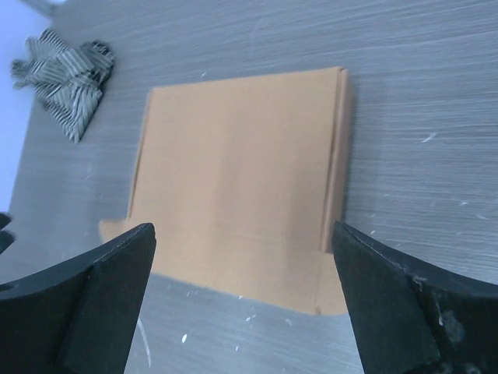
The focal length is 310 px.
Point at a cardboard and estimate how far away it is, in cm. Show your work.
Position in the image: (243, 157)
Opposite edges: (222, 291), (228, 79)
Apparent size = sqrt((228 - 222)^2 + (291 - 79)^2) = 212 px
Real size ≈ 23.5 cm
Distance = focal length * real size / apparent size = 310 * 23.5 / 212 = 34.4 cm
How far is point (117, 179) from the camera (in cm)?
50.8
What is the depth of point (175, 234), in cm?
35.6
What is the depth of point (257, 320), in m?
0.360
